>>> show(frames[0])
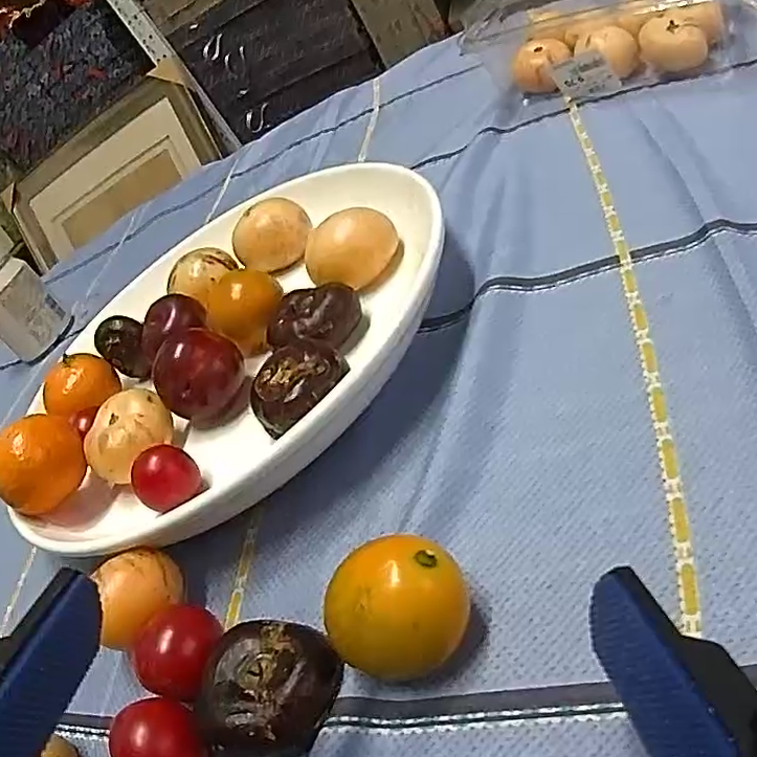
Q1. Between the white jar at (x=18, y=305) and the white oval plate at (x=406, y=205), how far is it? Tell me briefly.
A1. Approximately 15.1 inches.

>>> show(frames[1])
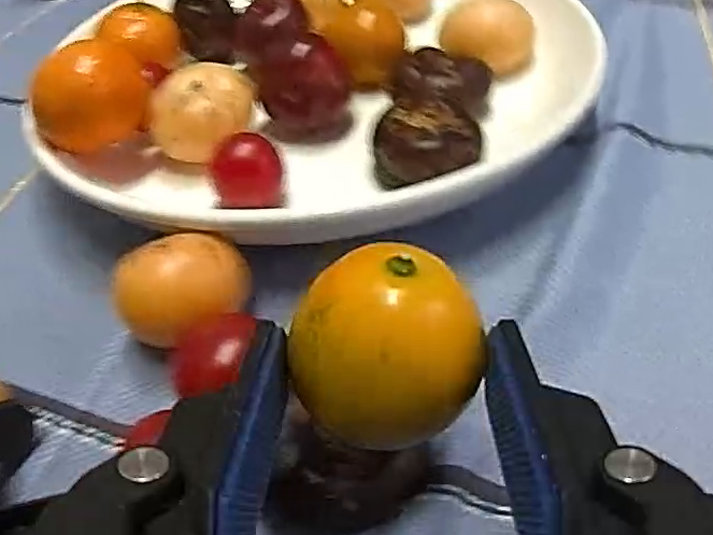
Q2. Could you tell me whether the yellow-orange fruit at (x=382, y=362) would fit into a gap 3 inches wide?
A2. Yep

